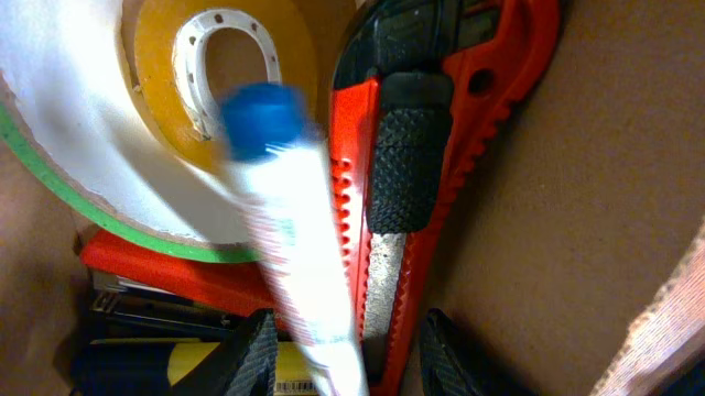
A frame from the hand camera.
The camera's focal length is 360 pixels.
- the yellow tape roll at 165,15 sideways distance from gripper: 0.050m left
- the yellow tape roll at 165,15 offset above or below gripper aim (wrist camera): 0.075m up
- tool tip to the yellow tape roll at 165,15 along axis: 0.037m
